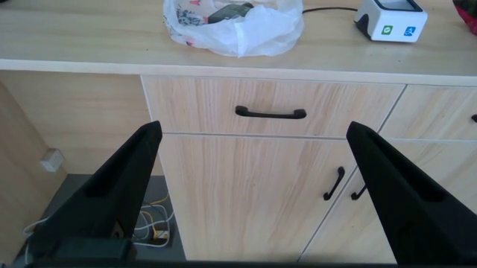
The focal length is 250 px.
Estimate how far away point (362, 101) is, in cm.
45.0
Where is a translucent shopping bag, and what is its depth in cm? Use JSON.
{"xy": [253, 33], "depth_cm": 36.3}
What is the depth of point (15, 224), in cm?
106.1
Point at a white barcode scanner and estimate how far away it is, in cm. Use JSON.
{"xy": [391, 18], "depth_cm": 48.0}
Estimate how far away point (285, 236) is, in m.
0.827
